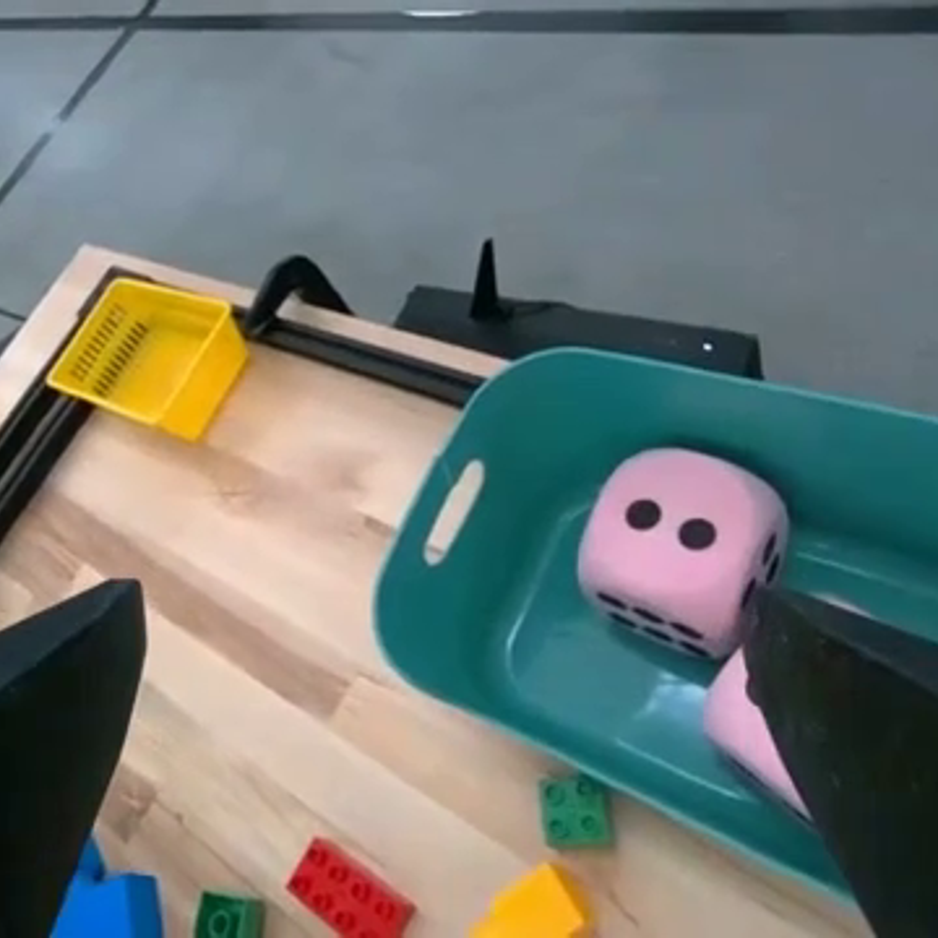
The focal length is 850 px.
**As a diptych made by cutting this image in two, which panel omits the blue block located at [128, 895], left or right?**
right

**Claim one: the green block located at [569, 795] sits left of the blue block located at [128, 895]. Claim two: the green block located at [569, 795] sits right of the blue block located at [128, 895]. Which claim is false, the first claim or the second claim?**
the first claim

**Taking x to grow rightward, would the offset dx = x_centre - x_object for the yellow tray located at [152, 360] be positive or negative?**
positive

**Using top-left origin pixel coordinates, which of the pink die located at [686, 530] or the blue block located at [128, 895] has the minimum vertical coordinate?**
the pink die

